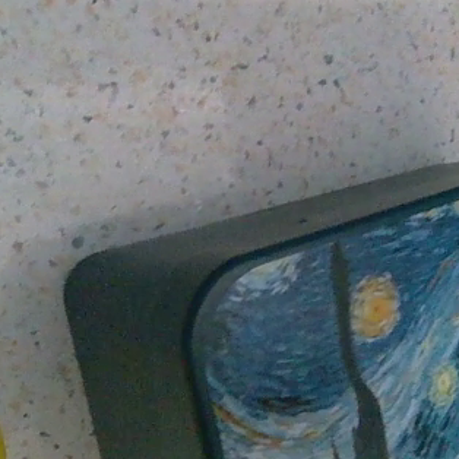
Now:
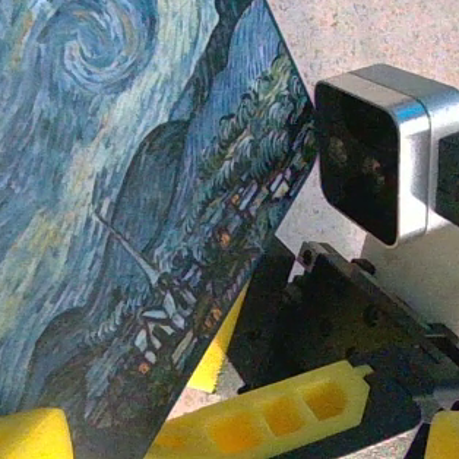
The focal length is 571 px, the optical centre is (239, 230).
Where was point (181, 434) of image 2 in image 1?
moved
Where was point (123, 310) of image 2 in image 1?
moved
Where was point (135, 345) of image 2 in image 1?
moved
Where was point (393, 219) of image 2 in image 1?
moved
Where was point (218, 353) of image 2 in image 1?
out of view
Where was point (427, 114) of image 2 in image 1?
out of view
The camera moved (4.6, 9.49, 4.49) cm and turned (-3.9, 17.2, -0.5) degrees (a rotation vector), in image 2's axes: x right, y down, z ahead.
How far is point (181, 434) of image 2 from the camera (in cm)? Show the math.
Same point in image 1: it moved, so can't triangulate
Estimated depth ≈ 12.4 cm
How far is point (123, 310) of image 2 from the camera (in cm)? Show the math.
Same point in image 1: it moved, so can't triangulate
Estimated depth ≈ 11.2 cm
